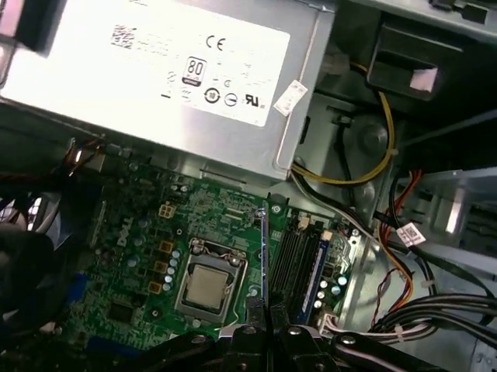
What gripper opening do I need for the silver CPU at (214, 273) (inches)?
1.9 inches.

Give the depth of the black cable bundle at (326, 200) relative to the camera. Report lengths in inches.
10.7 inches.

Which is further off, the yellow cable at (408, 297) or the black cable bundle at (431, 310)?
The yellow cable.

